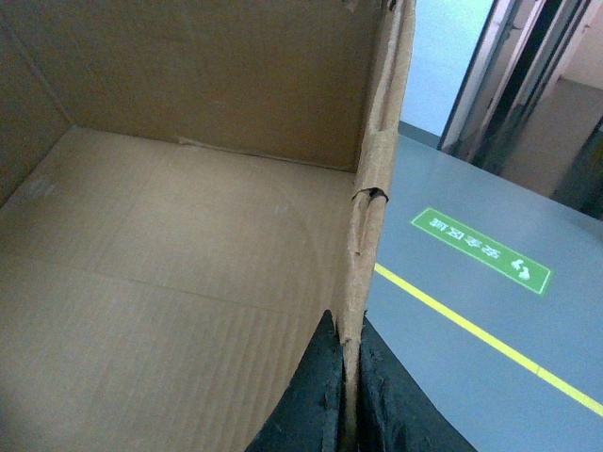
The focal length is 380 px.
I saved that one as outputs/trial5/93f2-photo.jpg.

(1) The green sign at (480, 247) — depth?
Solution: 78.9 inches
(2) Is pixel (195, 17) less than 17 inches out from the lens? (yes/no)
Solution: Yes
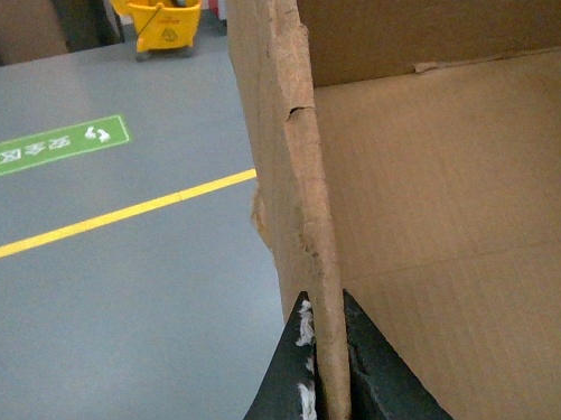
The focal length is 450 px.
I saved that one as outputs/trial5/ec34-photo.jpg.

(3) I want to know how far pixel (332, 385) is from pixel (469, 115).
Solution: 11.9 inches
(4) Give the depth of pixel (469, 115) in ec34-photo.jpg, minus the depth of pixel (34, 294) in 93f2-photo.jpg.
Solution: 1.9 inches
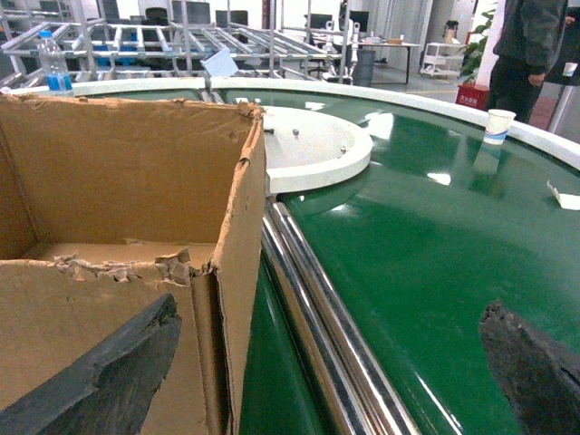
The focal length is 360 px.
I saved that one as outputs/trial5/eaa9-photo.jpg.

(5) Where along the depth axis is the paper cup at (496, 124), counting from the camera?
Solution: 40.0 inches
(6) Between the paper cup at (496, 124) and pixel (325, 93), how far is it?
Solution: 27.7 inches
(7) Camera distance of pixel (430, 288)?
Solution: 18.6 inches
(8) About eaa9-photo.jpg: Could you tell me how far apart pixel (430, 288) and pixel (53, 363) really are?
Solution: 16.4 inches
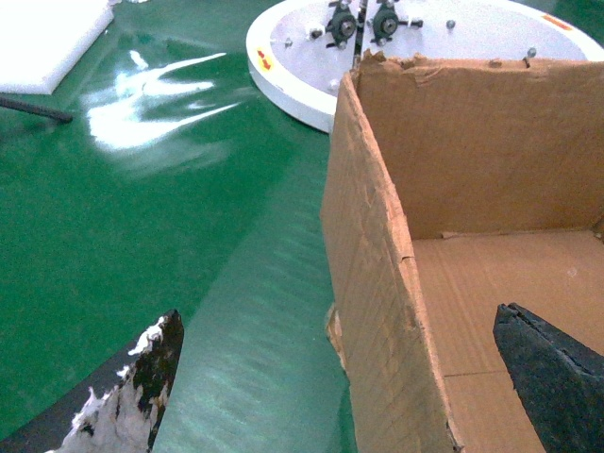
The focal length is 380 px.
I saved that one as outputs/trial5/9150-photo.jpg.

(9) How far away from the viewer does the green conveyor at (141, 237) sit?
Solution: 16.4 inches
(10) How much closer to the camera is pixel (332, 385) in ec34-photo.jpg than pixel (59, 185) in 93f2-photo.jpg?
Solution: 10.4 inches
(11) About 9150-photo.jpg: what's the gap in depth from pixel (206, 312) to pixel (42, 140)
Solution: 6.4 inches
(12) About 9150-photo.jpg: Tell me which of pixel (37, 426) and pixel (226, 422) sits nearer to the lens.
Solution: Pixel (37, 426)
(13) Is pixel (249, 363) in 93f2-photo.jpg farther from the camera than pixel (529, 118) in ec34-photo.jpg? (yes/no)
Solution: No
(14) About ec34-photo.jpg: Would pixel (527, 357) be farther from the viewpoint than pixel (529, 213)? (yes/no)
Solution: No
